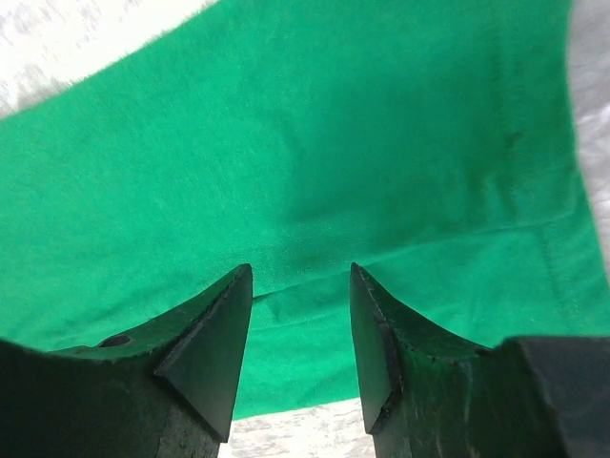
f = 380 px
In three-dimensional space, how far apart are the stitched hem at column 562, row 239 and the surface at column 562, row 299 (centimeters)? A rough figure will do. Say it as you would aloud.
Three centimetres.
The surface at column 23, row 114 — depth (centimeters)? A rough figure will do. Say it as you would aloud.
Sixteen centimetres.
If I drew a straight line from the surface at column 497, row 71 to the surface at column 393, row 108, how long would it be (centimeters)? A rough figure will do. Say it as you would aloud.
Four centimetres.
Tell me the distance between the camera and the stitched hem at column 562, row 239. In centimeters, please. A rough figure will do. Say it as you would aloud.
Sixteen centimetres.
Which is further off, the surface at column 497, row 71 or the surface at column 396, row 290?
The surface at column 396, row 290.
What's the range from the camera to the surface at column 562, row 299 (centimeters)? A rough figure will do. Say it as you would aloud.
Eighteen centimetres.
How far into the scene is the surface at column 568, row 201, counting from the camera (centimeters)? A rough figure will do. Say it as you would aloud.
Fifteen centimetres.
